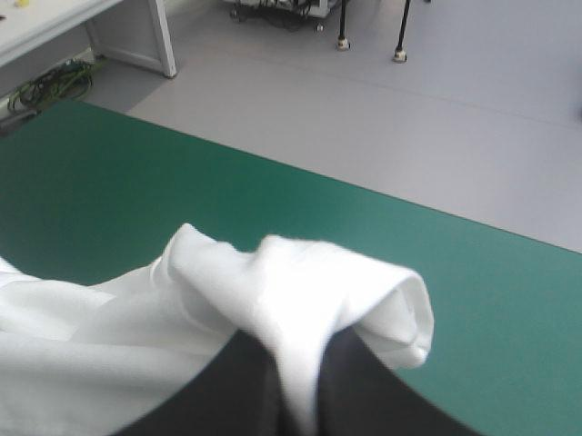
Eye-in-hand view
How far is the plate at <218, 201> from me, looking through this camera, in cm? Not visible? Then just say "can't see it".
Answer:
can't see it
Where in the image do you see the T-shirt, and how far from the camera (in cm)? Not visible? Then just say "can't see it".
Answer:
<300, 291>, 10.4 centimeters
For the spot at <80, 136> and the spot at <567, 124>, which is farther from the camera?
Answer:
Of the spot at <80, 136> and the spot at <567, 124>, the one farther from the camera is the spot at <567, 124>.
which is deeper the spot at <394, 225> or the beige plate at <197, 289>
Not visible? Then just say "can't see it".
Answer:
can't see it
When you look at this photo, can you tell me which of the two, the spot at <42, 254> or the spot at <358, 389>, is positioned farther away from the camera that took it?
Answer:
Between the spot at <42, 254> and the spot at <358, 389>, the one lying at greater depth is the spot at <42, 254>.
